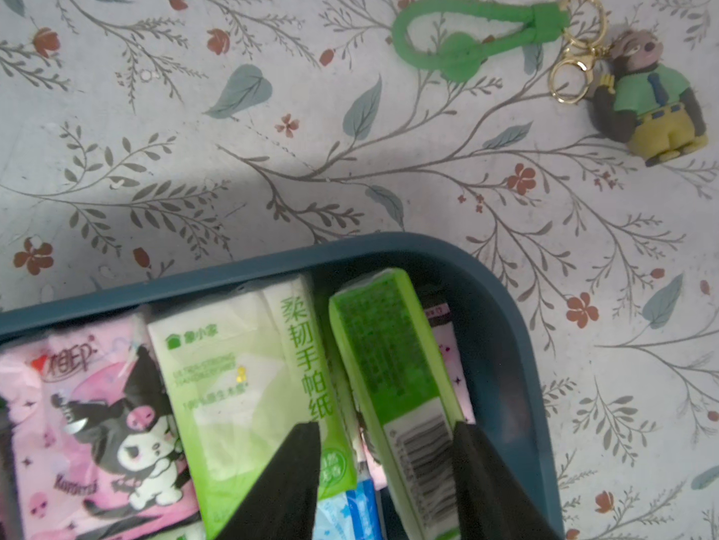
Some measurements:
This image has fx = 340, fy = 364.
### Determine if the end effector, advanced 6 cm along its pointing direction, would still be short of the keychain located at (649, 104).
Yes.

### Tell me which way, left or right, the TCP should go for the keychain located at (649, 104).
Right.

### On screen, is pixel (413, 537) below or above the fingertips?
Below.

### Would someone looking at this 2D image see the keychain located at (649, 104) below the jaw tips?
No.

